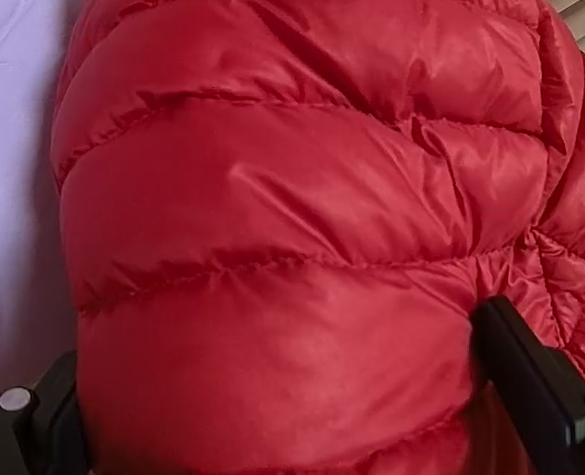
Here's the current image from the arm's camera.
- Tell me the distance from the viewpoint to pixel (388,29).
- Approximately 9 centimetres.
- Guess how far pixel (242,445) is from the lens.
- Approximately 7 centimetres.
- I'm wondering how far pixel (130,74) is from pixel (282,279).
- Approximately 5 centimetres.
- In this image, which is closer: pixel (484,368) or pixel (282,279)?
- Pixel (282,279).
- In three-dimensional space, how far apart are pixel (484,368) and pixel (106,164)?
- Approximately 10 centimetres.
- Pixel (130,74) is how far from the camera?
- Approximately 9 centimetres.
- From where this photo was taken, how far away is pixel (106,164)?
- Approximately 9 centimetres.
